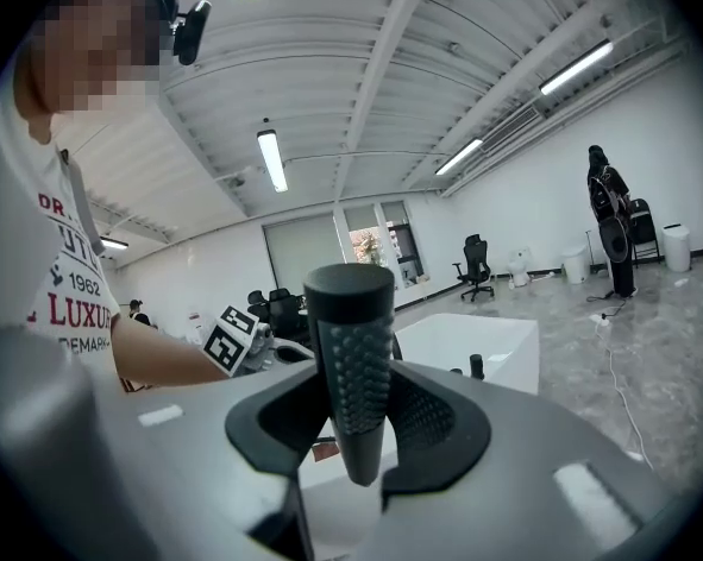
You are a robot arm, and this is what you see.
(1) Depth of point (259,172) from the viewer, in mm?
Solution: 1980 millimetres.
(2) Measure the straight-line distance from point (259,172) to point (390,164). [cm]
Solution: 235.5 centimetres.
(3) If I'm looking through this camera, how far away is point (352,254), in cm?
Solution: 396.1 centimetres.
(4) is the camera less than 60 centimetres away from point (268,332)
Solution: Yes.
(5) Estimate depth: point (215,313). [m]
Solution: 3.174 metres.
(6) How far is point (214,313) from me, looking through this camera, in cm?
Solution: 316.6 centimetres.
